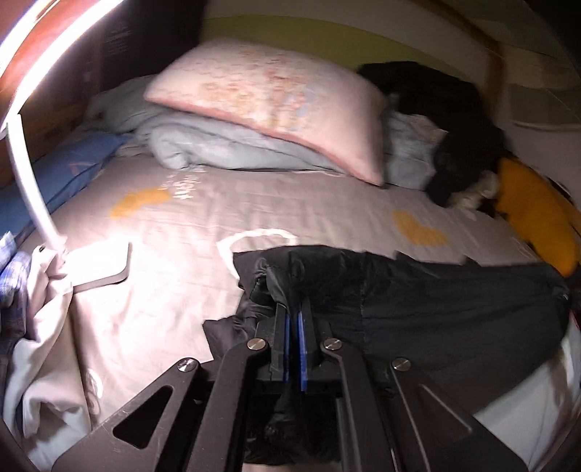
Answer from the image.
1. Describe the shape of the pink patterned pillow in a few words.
Roughly rectangular with rounded corners
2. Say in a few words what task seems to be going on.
Handling or folding a black garment
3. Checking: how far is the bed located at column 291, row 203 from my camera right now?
Maybe 43.7 cm.
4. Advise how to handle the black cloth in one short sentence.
Pinch the fabric gently and lift it slowly so it doesn't bunch up.
